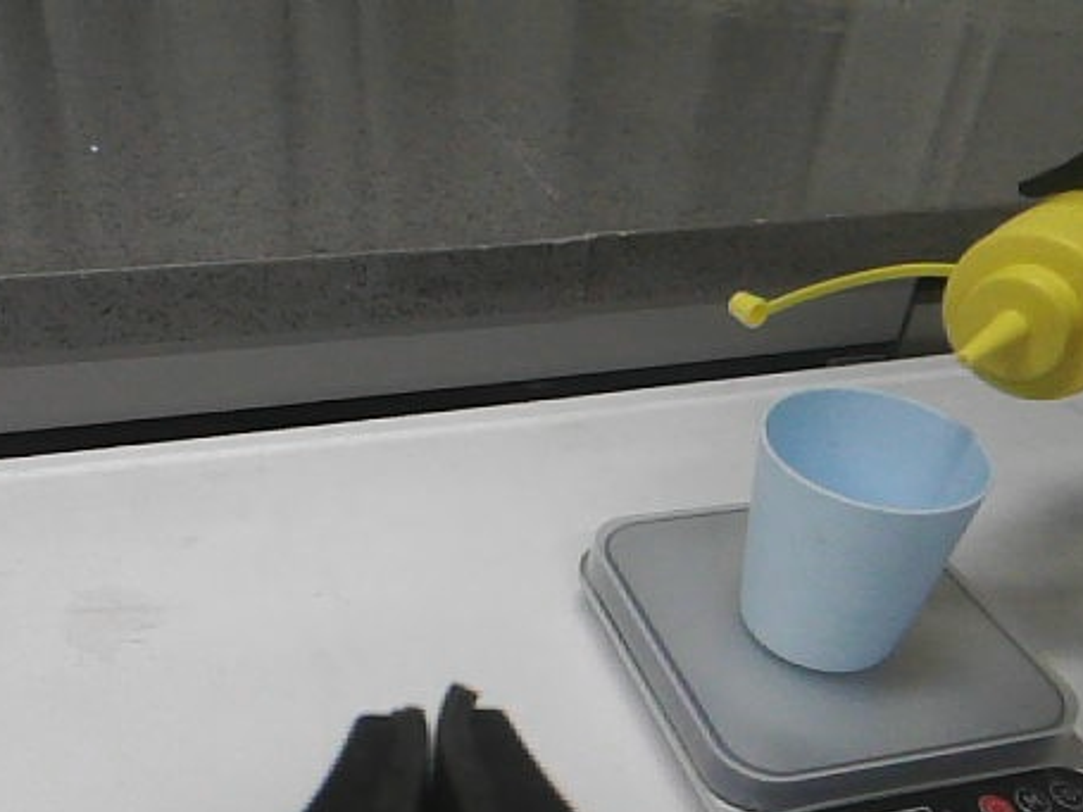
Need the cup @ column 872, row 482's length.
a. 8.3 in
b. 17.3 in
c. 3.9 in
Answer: c
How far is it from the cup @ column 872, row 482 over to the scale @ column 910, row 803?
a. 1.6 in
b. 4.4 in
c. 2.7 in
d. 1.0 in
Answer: b
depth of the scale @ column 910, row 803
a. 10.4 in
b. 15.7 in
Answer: b
